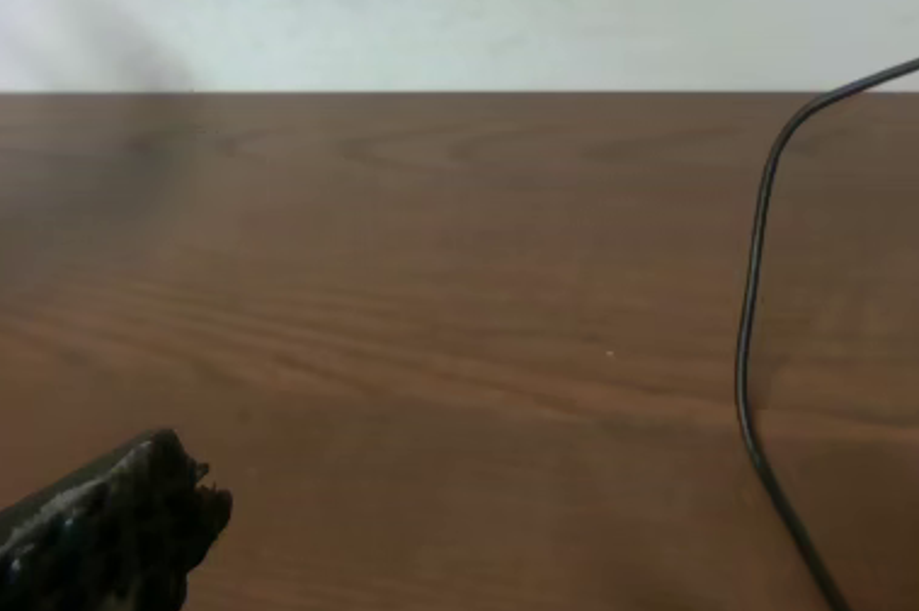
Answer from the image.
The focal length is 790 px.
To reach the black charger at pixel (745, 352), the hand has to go right.
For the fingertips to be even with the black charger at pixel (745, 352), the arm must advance 21 centimetres.
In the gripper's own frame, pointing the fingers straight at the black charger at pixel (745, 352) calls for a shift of 8 centimetres to the right and 13 centimetres down.
